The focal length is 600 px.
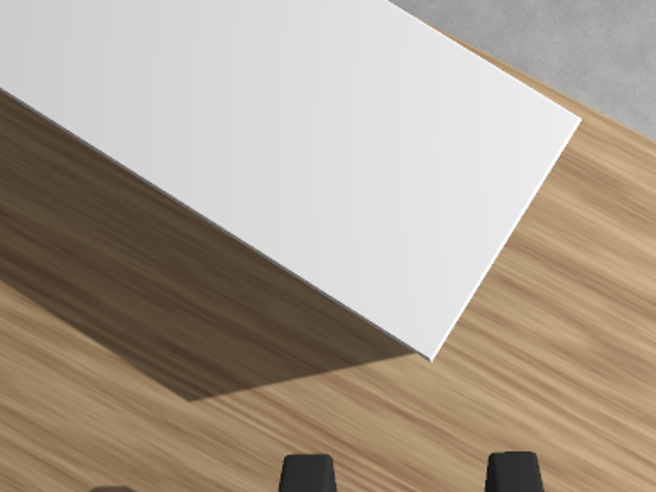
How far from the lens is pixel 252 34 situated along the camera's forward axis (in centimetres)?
16.3

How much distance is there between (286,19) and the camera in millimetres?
162

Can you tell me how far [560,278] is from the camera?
0.660 feet

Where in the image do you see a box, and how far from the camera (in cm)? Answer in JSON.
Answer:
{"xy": [217, 65], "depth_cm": 16.3}

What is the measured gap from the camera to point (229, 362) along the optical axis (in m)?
0.21

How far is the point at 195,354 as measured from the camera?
0.705ft
